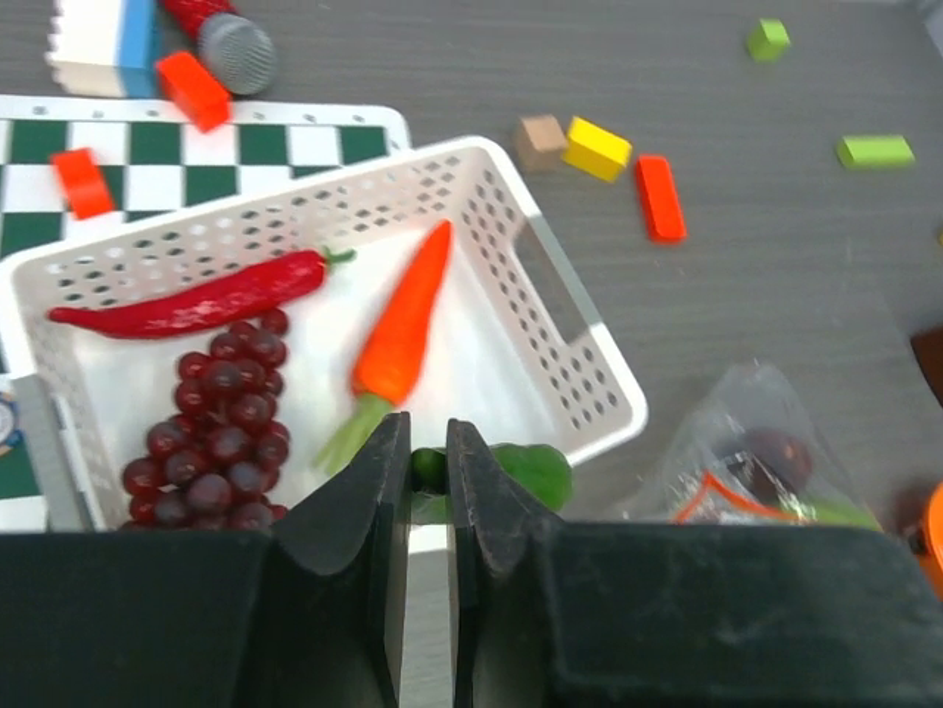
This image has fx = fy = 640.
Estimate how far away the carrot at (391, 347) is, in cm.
39.3
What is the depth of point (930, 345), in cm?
52.3
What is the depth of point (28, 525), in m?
0.346
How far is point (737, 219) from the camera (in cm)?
54.5
